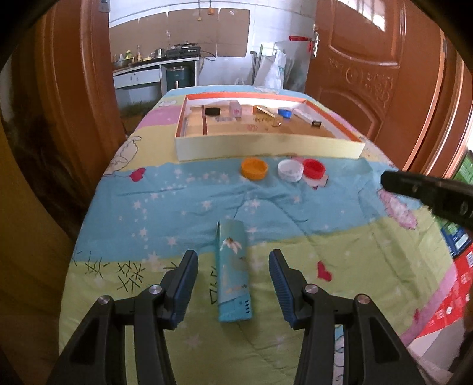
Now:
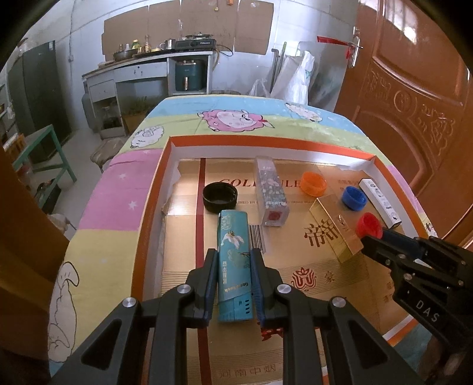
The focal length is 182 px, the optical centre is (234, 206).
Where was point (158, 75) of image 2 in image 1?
[152, 80]
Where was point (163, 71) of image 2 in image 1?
[156, 77]
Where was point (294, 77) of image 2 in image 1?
[269, 73]
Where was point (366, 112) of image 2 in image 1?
[326, 91]
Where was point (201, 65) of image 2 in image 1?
[189, 70]
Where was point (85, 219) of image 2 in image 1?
[141, 126]
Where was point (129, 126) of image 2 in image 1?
[126, 127]
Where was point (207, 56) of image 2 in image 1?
[194, 62]
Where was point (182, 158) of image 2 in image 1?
[192, 105]
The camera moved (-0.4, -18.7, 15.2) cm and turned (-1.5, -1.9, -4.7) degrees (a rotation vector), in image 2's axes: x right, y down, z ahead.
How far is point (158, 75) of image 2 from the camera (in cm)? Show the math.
In image 1: (152, 80)
Lens distortion: too large to triangulate
Depth ~ 106.9 cm
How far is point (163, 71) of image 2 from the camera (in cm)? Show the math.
In image 1: (156, 77)
Lens distortion: too large to triangulate
Depth ~ 104.6 cm
